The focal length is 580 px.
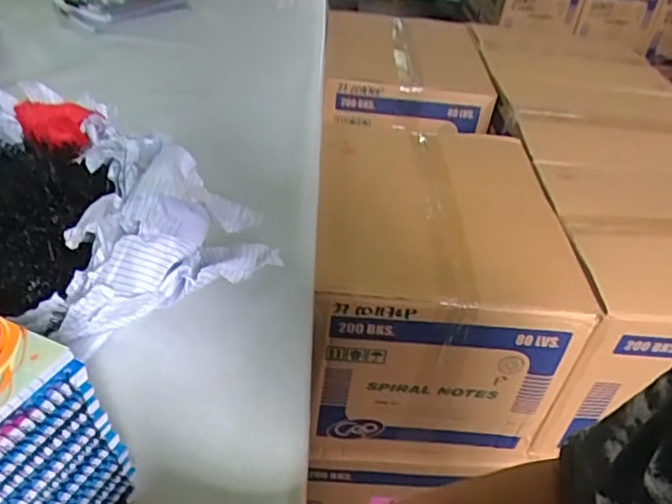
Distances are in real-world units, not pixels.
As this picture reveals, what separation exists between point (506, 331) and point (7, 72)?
1.010 metres

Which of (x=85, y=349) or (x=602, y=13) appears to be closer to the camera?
(x=85, y=349)

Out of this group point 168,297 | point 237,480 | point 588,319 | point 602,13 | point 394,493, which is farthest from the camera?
point 602,13

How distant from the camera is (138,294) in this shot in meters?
0.496

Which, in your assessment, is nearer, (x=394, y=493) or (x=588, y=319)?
(x=588, y=319)

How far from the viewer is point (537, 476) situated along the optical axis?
37.7 cm

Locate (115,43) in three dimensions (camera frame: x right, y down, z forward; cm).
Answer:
(-43.0, -40.6, 114.0)

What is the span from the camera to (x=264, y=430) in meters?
0.461

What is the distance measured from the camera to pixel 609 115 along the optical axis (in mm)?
1075

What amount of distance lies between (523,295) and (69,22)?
3.239ft

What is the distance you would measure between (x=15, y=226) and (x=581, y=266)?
0.610 m

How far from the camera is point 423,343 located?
26.97 inches

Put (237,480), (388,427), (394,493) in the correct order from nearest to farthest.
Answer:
(237,480) → (388,427) → (394,493)

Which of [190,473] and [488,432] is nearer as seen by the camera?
[190,473]

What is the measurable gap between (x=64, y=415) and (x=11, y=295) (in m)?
0.225

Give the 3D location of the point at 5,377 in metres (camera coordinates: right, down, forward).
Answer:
(-0.171, 0.065, 0.302)

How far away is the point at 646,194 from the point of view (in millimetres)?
923

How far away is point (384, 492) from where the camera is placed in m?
0.877

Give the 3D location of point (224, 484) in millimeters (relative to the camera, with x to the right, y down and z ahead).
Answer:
(-80, 166, 418)

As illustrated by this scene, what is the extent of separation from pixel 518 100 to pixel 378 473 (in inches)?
27.31

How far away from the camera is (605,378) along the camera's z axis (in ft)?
2.378

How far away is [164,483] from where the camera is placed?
16.43 inches

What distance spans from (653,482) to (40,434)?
0.987ft
